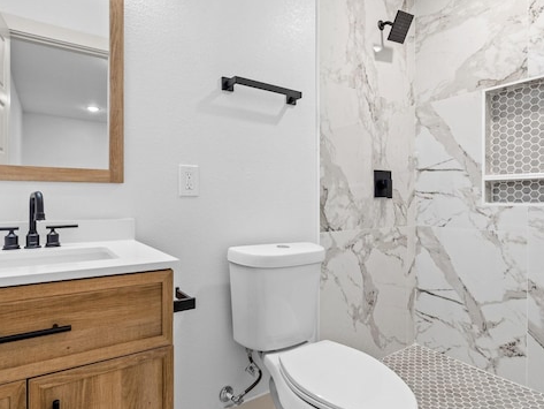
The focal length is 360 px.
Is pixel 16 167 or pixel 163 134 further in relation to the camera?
pixel 163 134

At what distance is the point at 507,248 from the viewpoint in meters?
1.90

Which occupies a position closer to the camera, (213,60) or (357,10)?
(213,60)

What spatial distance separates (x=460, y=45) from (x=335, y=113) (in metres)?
0.87

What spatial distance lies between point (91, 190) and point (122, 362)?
64 centimetres

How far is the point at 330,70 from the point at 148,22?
0.94m

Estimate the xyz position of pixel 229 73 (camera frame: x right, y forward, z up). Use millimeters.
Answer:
(-181, 1510, 552)

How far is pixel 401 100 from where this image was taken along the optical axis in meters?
2.24

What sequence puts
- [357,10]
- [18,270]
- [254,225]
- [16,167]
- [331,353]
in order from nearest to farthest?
1. [18,270]
2. [16,167]
3. [331,353]
4. [254,225]
5. [357,10]

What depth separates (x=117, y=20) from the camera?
4.06ft

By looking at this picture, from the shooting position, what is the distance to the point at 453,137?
210 centimetres

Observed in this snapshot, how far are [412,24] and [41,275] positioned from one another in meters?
2.45

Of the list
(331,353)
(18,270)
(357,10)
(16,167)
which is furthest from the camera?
(357,10)

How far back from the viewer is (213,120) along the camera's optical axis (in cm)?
147

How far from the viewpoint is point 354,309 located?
1965mm

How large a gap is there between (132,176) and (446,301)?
6.12 ft

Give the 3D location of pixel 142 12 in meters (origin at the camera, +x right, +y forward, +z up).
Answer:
(-0.47, 1.29, 0.70)

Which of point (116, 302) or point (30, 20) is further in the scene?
point (30, 20)

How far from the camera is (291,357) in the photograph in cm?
125

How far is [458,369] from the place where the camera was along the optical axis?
2037 millimetres

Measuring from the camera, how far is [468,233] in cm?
205

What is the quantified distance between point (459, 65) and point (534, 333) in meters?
1.45

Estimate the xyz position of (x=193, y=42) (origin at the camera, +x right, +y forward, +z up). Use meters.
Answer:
(-0.31, 1.41, 0.64)
